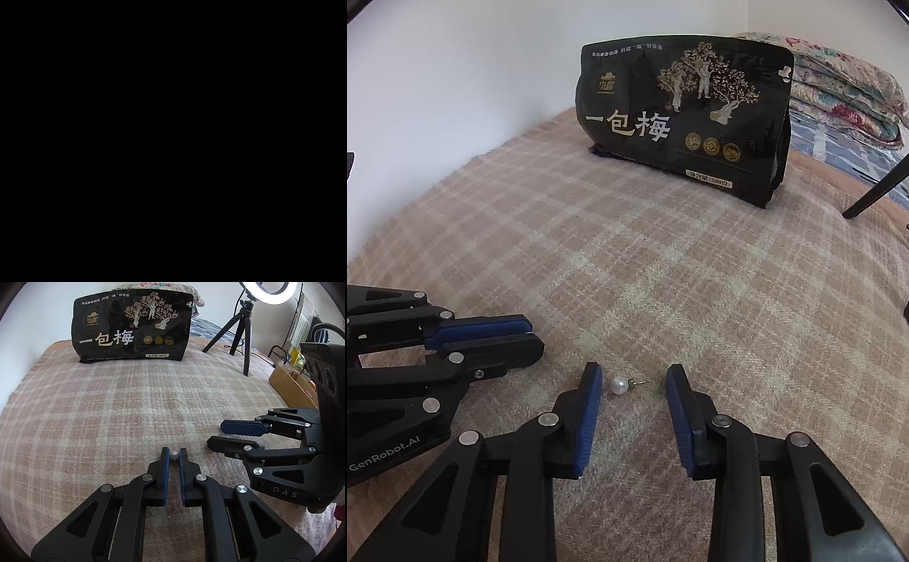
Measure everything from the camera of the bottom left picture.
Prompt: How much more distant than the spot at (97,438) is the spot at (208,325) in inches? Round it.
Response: 30

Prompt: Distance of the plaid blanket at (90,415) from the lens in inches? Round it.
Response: 5

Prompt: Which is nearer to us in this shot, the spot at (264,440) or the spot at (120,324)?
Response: spot at (264,440)

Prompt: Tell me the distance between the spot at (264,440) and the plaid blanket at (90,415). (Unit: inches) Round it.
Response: 9

